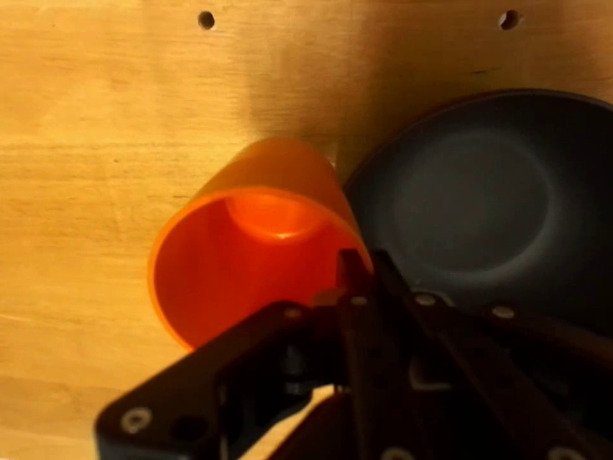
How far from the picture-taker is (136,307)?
36.4cm

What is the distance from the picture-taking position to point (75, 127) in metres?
0.30

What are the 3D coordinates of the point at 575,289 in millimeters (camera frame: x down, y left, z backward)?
(34, -152, -275)

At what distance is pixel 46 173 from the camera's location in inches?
12.44

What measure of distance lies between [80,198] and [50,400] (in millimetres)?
229

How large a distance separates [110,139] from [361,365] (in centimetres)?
26.2

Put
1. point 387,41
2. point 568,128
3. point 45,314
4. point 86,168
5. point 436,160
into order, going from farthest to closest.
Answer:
point 45,314
point 86,168
point 436,160
point 387,41
point 568,128

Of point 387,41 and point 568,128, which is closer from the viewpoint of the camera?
point 568,128

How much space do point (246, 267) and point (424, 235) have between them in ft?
0.45

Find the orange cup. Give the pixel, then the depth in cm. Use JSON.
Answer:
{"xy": [247, 260], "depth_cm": 22.2}

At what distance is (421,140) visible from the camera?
274mm

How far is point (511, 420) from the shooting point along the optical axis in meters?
0.08

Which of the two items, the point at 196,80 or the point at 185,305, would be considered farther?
the point at 196,80

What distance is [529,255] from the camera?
0.30 m

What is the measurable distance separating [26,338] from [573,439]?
17.02 inches

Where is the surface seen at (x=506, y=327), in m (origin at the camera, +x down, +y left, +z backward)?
(0.024, -0.049, -0.117)

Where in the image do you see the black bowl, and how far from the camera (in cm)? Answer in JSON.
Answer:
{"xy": [477, 199], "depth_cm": 29.0}

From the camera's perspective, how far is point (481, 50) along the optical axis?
0.834ft

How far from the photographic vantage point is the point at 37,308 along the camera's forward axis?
377 mm
